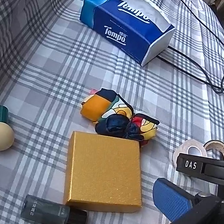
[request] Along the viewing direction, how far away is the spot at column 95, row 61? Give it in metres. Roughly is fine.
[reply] The camera is 0.41m from the spot at column 95, row 61.
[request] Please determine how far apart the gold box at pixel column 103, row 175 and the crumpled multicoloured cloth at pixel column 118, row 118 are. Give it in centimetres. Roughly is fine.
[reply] About 8cm apart.
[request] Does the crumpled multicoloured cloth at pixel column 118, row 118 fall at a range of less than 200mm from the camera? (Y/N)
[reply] N.
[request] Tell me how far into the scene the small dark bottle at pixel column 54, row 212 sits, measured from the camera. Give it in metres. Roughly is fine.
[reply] It's about 0.23m away.
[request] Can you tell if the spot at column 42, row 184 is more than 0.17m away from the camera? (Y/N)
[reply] Y.
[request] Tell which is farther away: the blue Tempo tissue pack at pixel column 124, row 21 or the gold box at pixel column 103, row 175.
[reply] the blue Tempo tissue pack
